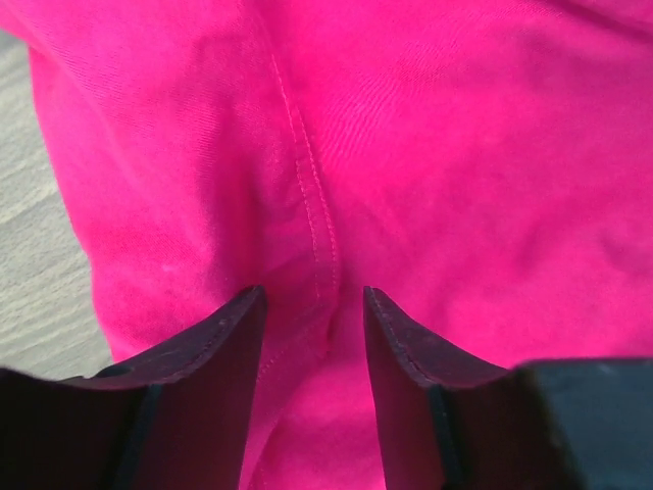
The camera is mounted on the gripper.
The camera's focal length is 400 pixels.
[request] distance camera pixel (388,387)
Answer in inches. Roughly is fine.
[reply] 4 in from the camera.
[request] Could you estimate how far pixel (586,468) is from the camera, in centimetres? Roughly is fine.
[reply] I'd say 3 cm.
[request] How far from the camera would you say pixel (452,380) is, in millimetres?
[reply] It's roughly 65 mm from the lens.
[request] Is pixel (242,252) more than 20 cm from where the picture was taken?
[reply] No
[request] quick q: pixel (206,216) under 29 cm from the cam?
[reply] Yes
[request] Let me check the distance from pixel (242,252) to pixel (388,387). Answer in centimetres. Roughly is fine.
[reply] Around 6 cm, point to point.
